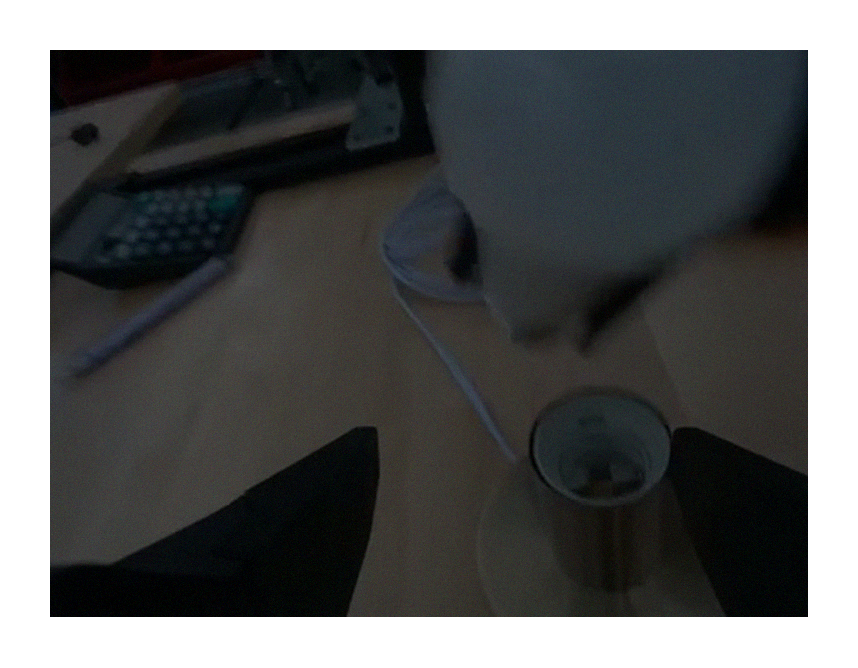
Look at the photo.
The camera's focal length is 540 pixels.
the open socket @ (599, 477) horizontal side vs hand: right
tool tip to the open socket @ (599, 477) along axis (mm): 33
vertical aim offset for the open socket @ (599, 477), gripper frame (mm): down: 27
